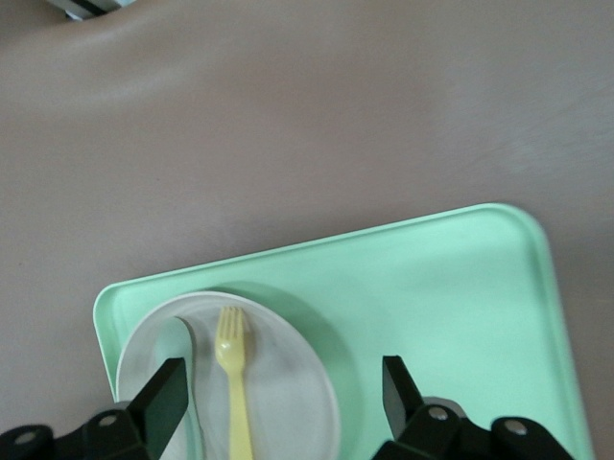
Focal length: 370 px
Operator: camera distance: the spot at pixel [507, 159] less than the spot at pixel [99, 238]?
a: Yes b: No
Robot: a
Operator: camera distance: the spot at pixel [135, 175] less than the spot at pixel [541, 283]?
a: No b: Yes
Robot: a
Operator: camera distance: the spot at pixel [315, 411] less than the spot at pixel [488, 219]?
a: No b: Yes
Robot: a
